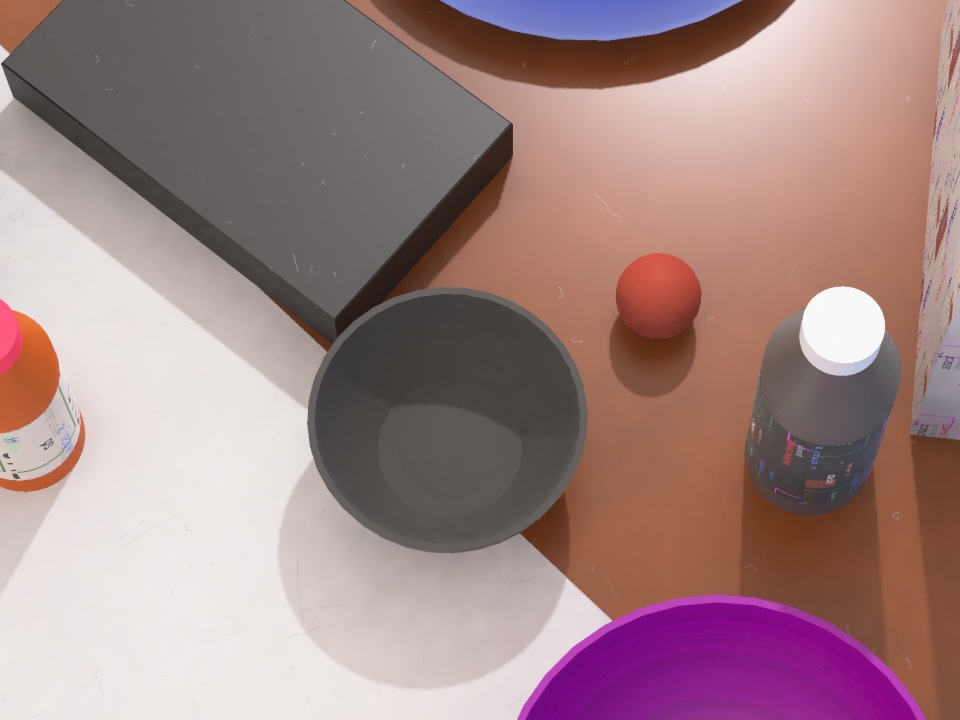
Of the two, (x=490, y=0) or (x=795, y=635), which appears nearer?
(x=795, y=635)

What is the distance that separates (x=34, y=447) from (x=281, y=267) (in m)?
0.13

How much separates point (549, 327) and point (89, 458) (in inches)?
7.80

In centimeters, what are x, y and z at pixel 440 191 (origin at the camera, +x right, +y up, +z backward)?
(-1.6, 7.0, -122.8)

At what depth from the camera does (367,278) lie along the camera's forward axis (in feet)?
3.98

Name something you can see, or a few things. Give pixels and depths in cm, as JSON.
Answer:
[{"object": "box", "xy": [270, 135], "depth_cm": 123.8}, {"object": "bottle", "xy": [822, 403], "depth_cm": 110.6}]

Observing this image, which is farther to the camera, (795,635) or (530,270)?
(530,270)

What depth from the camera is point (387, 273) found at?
1227 millimetres

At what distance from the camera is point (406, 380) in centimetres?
122.5

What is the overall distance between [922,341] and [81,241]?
0.35 metres

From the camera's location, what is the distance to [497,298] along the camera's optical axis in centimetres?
120.0

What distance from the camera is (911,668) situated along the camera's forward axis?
3.895ft

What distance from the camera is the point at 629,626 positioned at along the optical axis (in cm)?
114.0

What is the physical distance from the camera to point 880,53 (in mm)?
1284

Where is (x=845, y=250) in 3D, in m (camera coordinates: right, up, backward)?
(0.154, 0.046, -1.252)

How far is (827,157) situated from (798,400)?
18.9cm

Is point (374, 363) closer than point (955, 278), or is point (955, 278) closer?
point (955, 278)

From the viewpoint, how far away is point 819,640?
3.748 ft
